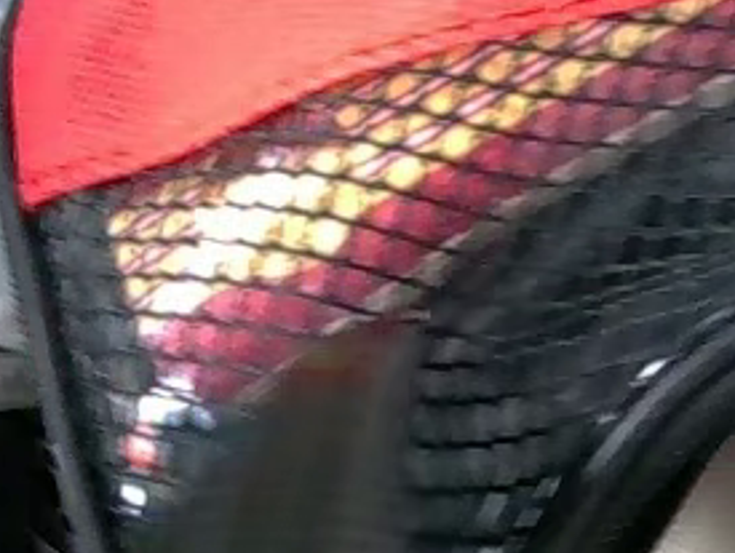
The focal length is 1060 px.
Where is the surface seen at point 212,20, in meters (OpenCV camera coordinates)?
(-0.018, -0.031, 0.131)

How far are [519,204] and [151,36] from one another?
5.3 centimetres

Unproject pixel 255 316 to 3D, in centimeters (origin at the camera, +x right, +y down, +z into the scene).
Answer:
(-1.2, 0.4, 12.0)

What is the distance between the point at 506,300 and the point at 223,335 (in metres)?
0.032

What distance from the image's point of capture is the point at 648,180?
10.8cm

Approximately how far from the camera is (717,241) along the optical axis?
10.2cm

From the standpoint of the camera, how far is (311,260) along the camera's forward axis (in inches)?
4.67

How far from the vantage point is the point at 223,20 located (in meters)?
0.130

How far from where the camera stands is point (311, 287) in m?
0.118

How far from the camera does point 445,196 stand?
0.114 meters

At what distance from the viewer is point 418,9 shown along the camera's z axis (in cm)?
11.7

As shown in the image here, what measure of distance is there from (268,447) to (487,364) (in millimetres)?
31

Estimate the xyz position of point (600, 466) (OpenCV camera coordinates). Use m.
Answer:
(0.022, 0.018, 0.099)

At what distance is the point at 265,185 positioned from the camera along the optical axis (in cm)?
12.3

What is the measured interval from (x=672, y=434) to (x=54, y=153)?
83mm

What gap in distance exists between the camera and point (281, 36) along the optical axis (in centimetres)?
12.5

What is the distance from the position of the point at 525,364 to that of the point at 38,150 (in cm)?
6.9
